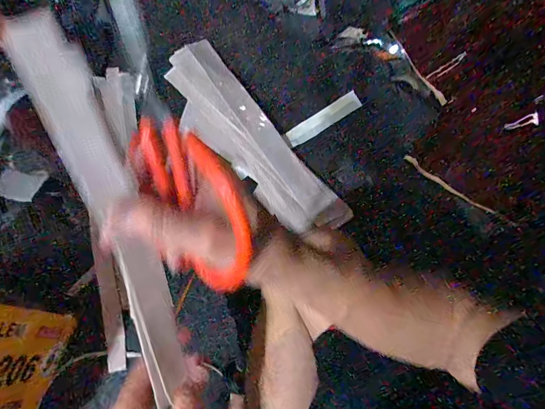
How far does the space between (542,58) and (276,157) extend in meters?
0.40

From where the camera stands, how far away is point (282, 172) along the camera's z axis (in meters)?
0.66

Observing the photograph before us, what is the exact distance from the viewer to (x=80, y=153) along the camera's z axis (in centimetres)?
20.3

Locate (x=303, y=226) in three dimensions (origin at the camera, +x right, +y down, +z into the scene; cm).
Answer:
(5.4, 3.9, 63.0)

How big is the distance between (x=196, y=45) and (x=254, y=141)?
266 millimetres

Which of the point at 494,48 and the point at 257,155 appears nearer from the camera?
the point at 494,48

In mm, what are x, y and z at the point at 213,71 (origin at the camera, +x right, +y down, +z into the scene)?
(-128, -283, 738)

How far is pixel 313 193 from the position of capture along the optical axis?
64.7 centimetres

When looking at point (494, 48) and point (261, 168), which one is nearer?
point (494, 48)

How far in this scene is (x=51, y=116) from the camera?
196mm

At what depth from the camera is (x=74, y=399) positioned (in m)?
0.52

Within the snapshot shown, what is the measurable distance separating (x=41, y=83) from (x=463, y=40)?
0.53m

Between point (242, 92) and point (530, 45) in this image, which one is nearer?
point (530, 45)

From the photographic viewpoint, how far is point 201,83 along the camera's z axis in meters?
0.72

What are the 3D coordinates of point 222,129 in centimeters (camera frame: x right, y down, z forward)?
(-10.0, -14.9, 69.0)

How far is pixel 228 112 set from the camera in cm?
69.8

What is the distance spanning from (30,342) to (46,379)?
0.06 meters

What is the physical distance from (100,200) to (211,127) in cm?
50.9

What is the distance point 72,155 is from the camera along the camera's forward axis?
0.20 metres

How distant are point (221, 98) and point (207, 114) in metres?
0.04

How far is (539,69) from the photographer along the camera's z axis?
14.88 inches

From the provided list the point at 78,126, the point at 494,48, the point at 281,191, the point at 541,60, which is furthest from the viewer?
the point at 281,191

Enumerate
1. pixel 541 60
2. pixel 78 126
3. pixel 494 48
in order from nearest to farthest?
pixel 78 126 → pixel 541 60 → pixel 494 48
